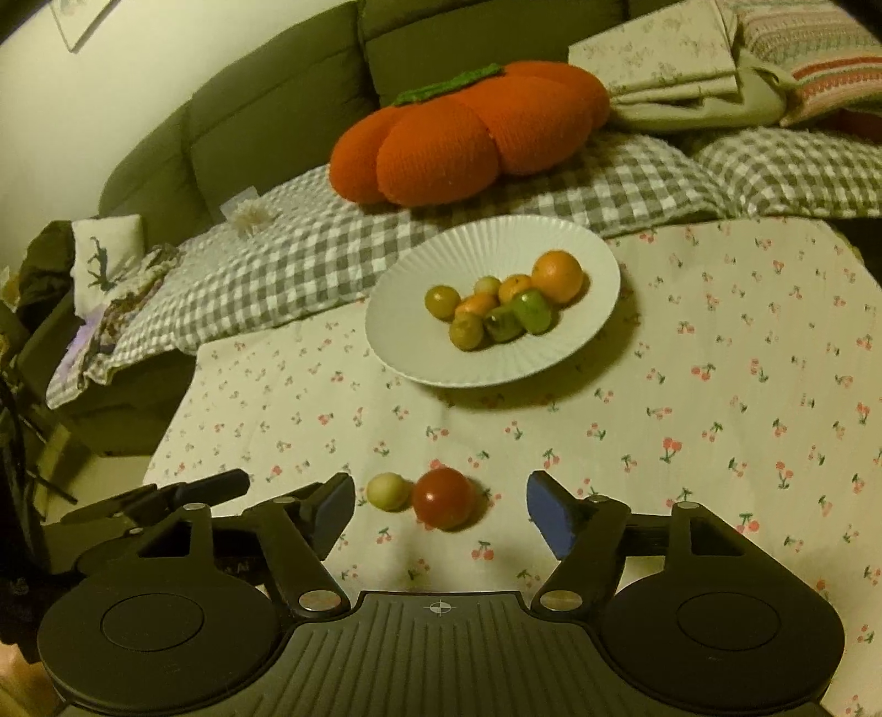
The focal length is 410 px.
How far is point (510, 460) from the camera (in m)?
0.251
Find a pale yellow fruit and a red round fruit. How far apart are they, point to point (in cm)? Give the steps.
Pale yellow fruit: pixel (388, 491), depth ≈ 25.0 cm
Red round fruit: pixel (444, 497), depth ≈ 22.6 cm
Offset in the image plane ≈ 3.5 cm
Depth offset = 25.0 - 22.6 = 2.4 cm
Straight-line distance = √(offset in the image plane² + depth offset²) = √(3.5² + 2.4²) = 4.2 cm
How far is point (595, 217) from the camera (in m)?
0.349
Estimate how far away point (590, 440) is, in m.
0.238
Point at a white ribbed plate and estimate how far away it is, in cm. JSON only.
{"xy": [396, 337], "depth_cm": 32.5}
